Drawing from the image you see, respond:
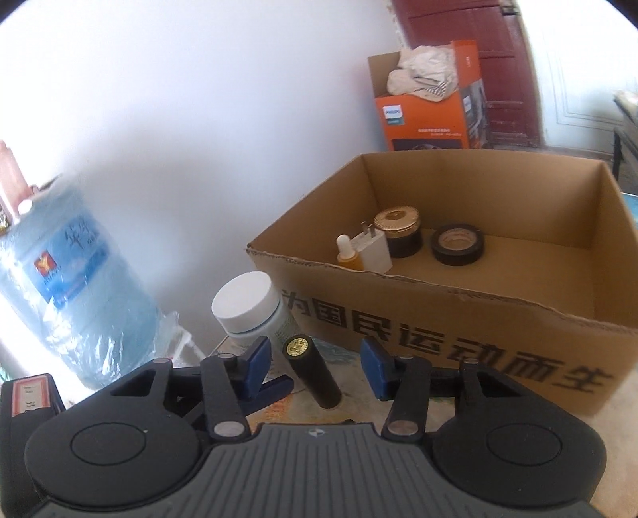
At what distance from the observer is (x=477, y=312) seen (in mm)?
142

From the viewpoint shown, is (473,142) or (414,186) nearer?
(414,186)

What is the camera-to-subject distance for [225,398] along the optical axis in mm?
68

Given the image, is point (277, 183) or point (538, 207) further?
point (277, 183)

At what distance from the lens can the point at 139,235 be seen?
2.228 ft

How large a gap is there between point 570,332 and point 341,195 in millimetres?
278

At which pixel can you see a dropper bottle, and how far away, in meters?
[347,255], 0.243 meters

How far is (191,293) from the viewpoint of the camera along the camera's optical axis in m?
0.826

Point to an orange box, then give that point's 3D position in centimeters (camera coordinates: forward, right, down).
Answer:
(427, 116), at (106.7, 46.2, -65.8)

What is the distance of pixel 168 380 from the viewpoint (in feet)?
0.241

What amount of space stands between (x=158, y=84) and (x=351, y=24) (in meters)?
1.073

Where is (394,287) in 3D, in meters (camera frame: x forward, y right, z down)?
(0.170, 0.045, 0.008)

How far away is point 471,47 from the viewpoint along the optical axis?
92.0 centimetres

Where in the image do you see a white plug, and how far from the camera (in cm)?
(377,251), 32.0 cm

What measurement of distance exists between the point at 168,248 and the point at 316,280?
2.211 ft

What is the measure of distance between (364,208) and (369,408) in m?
0.246

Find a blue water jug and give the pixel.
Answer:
(72, 287)

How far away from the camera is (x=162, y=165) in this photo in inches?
27.07

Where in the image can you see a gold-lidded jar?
(399, 231)

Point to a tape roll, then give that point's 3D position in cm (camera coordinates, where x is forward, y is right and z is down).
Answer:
[459, 243], at (31.2, 16.2, -3.4)

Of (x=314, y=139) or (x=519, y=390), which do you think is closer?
(x=519, y=390)

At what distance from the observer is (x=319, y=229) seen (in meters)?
0.316

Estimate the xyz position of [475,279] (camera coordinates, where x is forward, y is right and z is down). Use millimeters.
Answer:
(282, 166, 7)
